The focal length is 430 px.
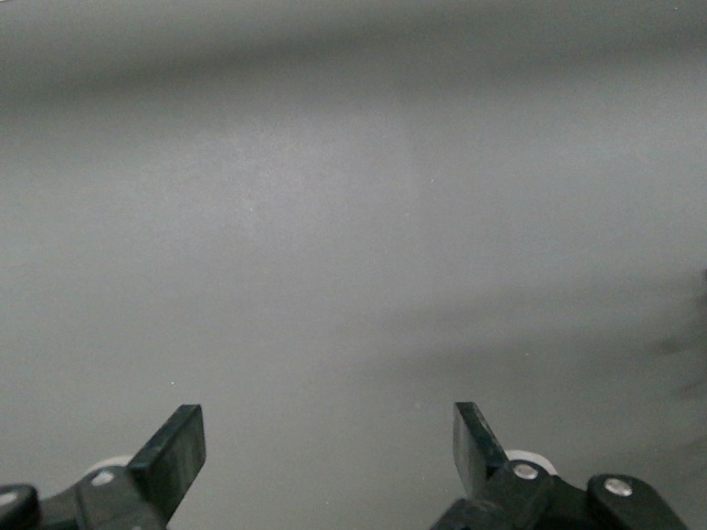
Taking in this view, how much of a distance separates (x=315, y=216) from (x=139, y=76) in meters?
0.28

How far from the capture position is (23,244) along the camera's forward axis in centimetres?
55.0

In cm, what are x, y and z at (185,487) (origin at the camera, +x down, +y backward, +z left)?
(7.0, -13.6, 5.5)

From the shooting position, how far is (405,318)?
55.5 centimetres

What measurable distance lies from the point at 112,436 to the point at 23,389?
0.13 m

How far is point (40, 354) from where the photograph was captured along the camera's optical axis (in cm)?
56.4

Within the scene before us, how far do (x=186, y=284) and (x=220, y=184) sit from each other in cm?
13.6

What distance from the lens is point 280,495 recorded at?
580mm

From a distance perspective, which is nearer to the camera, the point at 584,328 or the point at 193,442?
the point at 193,442

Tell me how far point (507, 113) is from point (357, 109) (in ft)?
0.61

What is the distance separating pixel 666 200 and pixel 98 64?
2.409 ft

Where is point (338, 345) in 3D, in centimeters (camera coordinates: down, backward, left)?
(9.8, -56.0, 2.4)

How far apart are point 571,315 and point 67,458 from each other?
701mm

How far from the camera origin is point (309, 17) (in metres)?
0.52

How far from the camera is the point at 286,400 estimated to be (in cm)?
56.7

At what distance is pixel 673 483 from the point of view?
57.2cm

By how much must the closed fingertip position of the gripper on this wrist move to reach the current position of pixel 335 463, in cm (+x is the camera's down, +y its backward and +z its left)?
(19.9, -41.0, 1.9)

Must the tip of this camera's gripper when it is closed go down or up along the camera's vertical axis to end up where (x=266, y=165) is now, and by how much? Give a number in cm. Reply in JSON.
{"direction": "up", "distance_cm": 19.4}

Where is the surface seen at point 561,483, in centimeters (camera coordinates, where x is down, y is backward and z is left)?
(5.5, -10.8, -5.2)

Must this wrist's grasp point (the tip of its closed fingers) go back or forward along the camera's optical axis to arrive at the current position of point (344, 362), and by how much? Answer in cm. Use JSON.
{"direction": "forward", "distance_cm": 39.7}

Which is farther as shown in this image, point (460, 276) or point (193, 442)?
point (460, 276)

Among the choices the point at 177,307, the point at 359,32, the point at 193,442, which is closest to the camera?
the point at 193,442

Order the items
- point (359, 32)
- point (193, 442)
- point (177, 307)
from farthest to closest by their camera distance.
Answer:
point (177, 307), point (359, 32), point (193, 442)

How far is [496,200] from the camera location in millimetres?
540

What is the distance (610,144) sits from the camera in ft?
1.74

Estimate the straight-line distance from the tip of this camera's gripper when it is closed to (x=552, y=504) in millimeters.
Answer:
87

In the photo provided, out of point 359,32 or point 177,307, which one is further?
point 177,307
